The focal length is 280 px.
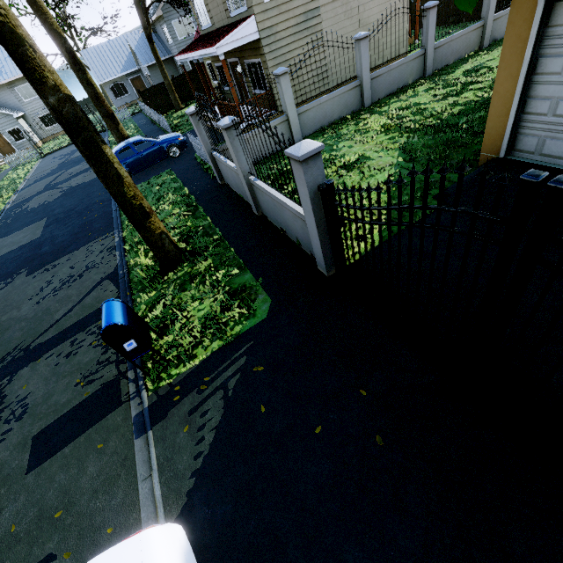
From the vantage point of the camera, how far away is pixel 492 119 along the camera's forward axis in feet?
18.6

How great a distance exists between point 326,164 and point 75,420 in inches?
342

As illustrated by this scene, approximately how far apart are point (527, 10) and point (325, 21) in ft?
35.4

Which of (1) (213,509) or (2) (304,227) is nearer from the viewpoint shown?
(1) (213,509)

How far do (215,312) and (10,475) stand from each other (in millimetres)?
4166

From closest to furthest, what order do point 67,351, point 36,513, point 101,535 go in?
point 101,535, point 36,513, point 67,351

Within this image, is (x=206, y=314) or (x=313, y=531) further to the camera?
(x=206, y=314)

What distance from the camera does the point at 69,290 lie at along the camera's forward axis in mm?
8266

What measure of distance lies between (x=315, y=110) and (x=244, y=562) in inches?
487

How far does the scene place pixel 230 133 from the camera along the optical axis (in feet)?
21.5

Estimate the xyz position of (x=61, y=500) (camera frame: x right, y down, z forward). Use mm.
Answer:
(-3208, 3182, 4098)

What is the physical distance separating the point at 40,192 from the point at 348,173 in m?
20.3

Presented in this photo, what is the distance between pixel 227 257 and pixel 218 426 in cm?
401

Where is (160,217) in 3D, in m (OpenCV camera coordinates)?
(-4.16, -2.19, 9.67)

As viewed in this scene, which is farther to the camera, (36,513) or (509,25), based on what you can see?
(509,25)

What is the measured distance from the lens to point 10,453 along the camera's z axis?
4891 mm

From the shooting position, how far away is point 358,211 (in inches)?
264

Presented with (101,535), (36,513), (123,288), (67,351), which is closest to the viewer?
(101,535)

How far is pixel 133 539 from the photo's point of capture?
2.65 meters

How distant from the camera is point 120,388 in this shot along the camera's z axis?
525cm

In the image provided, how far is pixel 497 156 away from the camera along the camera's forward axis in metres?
5.93

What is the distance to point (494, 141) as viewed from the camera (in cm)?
583

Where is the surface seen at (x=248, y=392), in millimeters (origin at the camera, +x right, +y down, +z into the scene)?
(-512, 1726, 4367)
